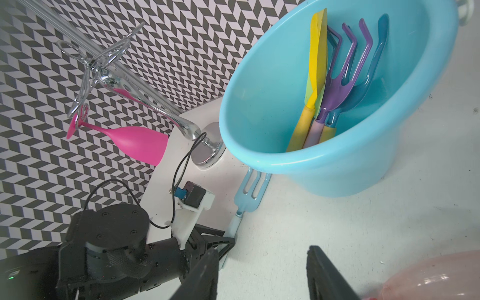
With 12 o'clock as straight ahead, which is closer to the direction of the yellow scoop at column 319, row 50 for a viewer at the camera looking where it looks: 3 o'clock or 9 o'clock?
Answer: 3 o'clock
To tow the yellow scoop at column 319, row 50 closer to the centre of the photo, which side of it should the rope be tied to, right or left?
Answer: left
